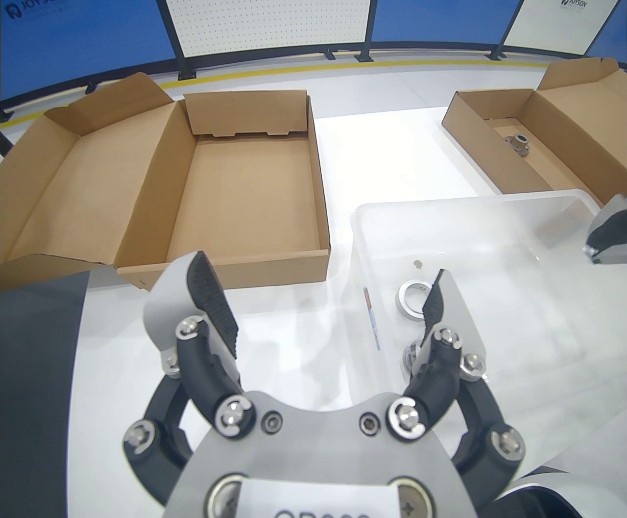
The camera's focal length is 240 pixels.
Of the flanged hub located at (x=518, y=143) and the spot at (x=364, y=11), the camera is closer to the flanged hub located at (x=518, y=143).
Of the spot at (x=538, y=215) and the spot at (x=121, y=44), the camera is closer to the spot at (x=538, y=215).
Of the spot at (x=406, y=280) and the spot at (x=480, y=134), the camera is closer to the spot at (x=406, y=280).
